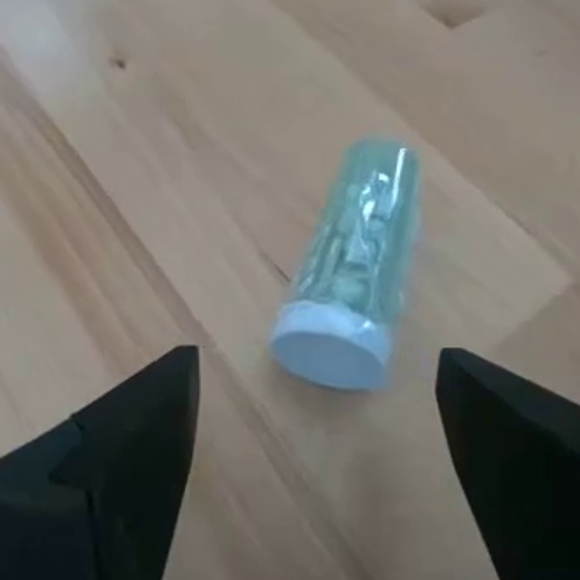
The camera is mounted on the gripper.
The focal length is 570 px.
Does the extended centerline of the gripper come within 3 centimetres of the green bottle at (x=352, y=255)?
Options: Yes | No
Yes
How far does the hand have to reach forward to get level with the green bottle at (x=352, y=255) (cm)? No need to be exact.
3 centimetres
